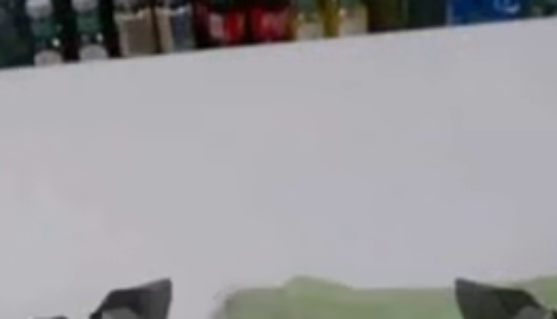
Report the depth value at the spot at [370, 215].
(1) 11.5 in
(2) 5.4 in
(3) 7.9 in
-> (1) 11.5 in
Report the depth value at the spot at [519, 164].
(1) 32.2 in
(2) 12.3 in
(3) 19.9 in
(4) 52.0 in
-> (2) 12.3 in
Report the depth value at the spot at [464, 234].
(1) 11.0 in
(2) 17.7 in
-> (1) 11.0 in
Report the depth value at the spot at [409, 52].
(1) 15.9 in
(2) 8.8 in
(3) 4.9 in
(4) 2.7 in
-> (1) 15.9 in
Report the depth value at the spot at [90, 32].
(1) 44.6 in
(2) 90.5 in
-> (1) 44.6 in
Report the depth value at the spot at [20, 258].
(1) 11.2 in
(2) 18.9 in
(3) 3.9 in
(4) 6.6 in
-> (1) 11.2 in
